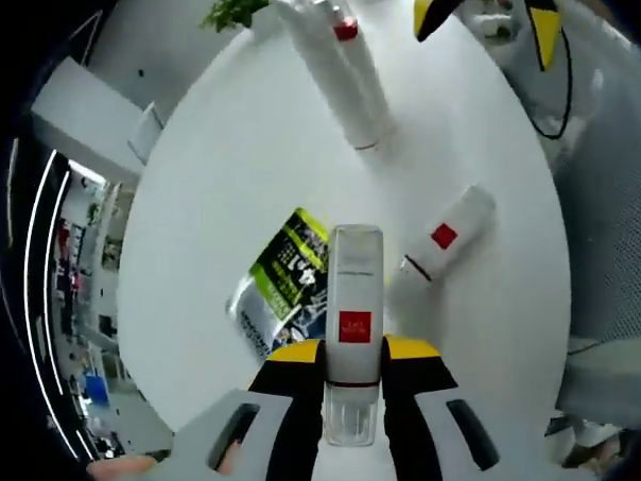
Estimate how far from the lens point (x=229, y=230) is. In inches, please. 11.4 in
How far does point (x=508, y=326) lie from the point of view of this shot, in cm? 12.2 cm
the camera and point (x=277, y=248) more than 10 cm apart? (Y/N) Y
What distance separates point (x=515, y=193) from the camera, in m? 0.142 m
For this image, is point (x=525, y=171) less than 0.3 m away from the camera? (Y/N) Y
